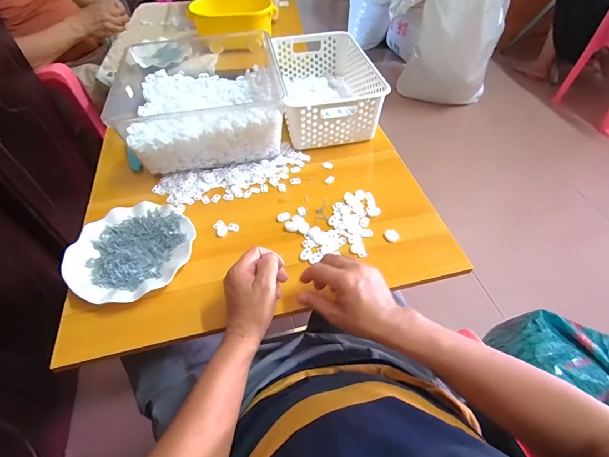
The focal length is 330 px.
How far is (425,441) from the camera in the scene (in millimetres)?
283

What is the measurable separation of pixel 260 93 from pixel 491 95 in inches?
58.52

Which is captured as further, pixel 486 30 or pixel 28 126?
pixel 486 30

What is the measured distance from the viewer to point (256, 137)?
606 mm

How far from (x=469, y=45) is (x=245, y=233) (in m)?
1.336

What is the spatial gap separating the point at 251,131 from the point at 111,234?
28.9 centimetres

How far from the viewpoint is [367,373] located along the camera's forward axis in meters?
0.442

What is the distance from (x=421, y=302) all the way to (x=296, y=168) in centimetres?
94.0

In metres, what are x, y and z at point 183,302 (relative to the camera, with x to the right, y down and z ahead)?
(-0.176, 0.107, 0.485)

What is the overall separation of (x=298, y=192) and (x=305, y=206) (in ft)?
0.130

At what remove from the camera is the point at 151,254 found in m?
0.523

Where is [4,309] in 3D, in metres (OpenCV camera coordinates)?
(-0.627, 0.169, 0.700)

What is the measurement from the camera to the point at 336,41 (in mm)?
802

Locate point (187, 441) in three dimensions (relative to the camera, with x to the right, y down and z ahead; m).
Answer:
(-0.113, 0.205, 0.321)

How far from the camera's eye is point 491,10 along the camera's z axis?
1290mm

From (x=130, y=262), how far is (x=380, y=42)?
2.098 m

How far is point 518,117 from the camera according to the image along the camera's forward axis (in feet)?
5.329

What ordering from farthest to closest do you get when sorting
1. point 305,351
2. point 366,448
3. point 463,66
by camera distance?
point 463,66 > point 305,351 > point 366,448

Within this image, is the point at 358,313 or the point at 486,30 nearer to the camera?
the point at 358,313

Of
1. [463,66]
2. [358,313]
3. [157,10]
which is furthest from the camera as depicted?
[463,66]

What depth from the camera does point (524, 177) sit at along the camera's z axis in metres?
1.466

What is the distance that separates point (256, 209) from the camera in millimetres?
594

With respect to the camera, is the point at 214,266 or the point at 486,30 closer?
the point at 214,266
